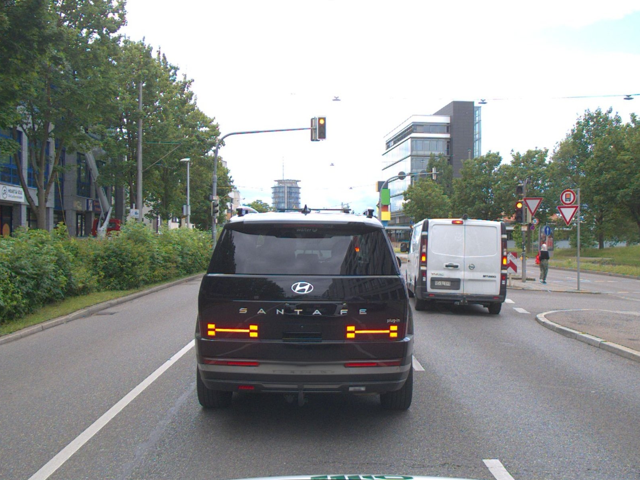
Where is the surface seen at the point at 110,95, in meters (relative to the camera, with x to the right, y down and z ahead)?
(-9.34, -6.14, 28.89)

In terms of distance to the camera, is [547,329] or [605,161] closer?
[547,329]

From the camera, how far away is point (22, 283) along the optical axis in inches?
471

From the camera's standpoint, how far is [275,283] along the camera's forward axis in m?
4.92

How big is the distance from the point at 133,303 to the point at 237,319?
470 inches

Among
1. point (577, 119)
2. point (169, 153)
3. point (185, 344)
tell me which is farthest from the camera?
point (577, 119)

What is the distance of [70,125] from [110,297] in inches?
554

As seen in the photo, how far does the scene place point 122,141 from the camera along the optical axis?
40238 millimetres

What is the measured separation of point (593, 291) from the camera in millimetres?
23760

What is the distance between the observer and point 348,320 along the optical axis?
4914 mm

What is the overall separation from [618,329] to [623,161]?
4195cm

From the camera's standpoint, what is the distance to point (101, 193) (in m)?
42.4

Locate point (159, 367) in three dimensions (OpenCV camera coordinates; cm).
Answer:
(-191, 145, 774)

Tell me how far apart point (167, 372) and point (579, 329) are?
684 cm

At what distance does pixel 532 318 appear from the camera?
42.8 feet

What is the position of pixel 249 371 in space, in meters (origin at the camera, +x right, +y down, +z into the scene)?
(-0.53, 0.94, 4.87)

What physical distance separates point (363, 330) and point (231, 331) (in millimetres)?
1020

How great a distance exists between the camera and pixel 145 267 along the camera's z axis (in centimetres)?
1852

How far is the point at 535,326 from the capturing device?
1168 centimetres

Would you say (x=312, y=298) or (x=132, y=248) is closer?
(x=312, y=298)

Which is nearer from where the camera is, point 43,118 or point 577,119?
point 43,118

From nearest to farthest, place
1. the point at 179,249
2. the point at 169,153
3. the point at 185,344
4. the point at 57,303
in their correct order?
the point at 185,344
the point at 57,303
the point at 179,249
the point at 169,153

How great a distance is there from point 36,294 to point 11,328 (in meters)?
1.57
